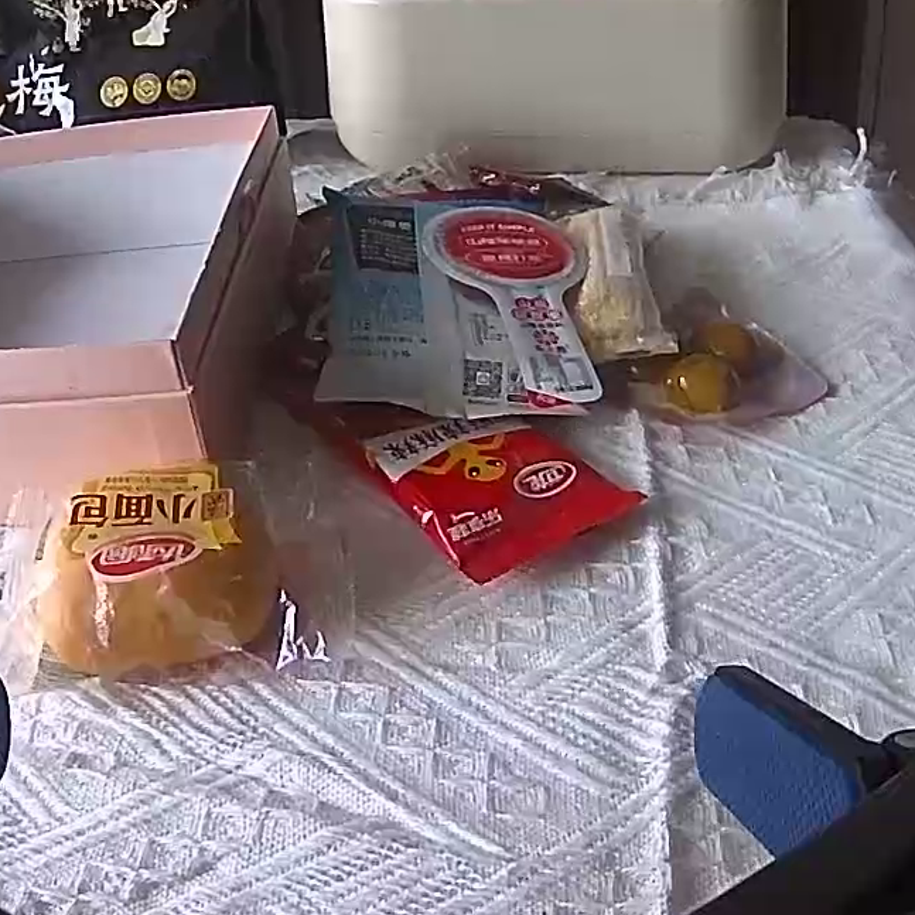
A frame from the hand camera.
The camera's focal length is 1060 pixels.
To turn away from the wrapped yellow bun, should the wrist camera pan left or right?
right

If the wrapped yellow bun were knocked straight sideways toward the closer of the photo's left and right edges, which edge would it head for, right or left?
left

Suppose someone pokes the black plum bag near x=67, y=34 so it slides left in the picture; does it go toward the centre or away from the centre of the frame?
away from the centre

